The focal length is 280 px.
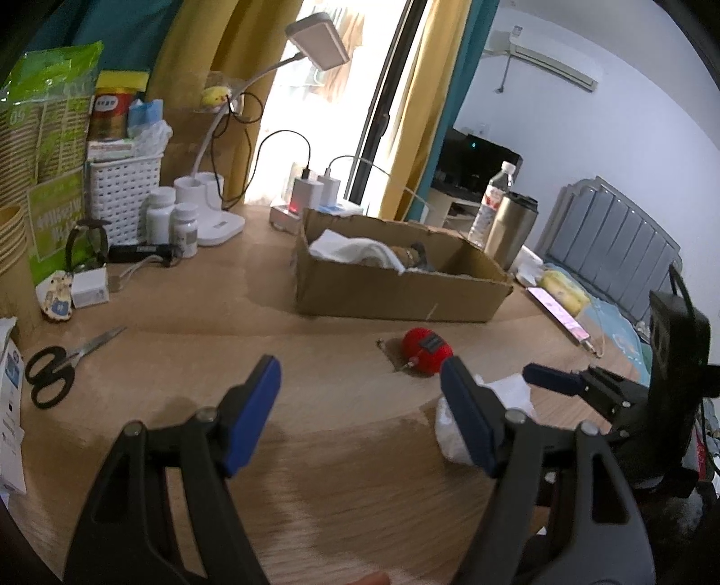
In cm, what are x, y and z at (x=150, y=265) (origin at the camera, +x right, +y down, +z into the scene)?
(-23.8, -2.9, 25.1)

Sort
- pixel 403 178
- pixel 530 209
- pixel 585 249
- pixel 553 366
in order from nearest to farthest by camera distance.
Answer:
pixel 553 366 → pixel 530 209 → pixel 403 178 → pixel 585 249

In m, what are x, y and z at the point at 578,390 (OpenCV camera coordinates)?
(0.178, 0.081, 0.158)

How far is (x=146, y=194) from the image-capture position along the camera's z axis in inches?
9.69

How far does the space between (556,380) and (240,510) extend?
0.803ft

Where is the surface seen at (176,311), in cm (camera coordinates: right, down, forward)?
(-16.8, 1.9, 21.5)

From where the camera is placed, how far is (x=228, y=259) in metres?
0.31

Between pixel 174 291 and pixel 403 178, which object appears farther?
pixel 403 178

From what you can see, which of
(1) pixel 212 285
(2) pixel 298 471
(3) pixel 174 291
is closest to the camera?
(2) pixel 298 471

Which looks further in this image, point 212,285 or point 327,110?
point 327,110

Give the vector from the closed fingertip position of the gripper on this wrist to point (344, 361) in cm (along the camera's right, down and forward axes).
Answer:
(-1.2, 2.6, 10.3)

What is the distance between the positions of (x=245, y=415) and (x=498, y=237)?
0.56 metres

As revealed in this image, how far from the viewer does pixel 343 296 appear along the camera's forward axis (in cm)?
26.2

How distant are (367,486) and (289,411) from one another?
7.5 centimetres

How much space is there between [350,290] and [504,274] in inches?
8.66

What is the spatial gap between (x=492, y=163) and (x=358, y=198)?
1.09 m

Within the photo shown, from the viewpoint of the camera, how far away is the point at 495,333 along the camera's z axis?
0.34 metres

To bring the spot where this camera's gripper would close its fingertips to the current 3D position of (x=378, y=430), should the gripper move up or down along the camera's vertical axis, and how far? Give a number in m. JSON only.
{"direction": "down", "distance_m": 0.068}

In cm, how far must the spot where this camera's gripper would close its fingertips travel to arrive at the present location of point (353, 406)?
8.5

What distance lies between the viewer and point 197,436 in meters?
0.06

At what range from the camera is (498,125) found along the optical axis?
5.701 feet

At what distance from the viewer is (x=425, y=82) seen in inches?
33.22

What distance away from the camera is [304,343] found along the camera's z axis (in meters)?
0.24

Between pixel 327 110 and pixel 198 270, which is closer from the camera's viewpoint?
pixel 198 270

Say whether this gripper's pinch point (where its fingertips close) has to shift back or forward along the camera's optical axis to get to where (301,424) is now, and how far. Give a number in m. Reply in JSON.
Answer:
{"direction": "forward", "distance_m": 0.041}

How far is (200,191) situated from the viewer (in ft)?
1.00

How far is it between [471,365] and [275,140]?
1896 mm
